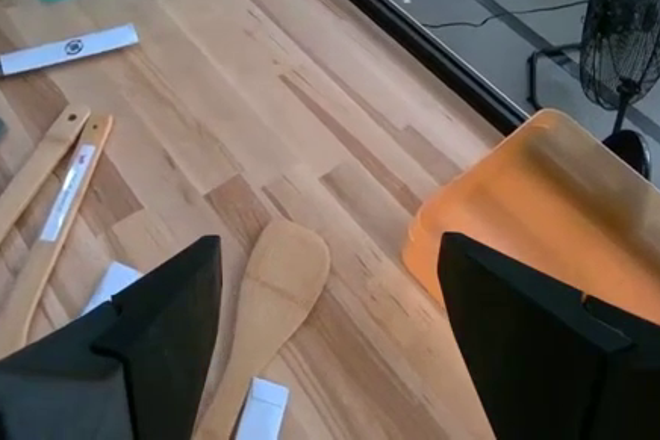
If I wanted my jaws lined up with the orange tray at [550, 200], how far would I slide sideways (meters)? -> Just about 0.221 m right.
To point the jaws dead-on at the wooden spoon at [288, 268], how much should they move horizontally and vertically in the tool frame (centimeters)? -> Move the gripper 1.5 cm left and 15.6 cm down.
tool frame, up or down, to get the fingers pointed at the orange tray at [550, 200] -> For pointing at the orange tray at [550, 200], the required vertical shift in the gripper's frame is down.
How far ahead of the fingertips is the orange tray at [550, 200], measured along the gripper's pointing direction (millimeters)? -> 307 mm forward.
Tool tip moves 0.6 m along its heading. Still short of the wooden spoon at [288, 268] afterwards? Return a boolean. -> false
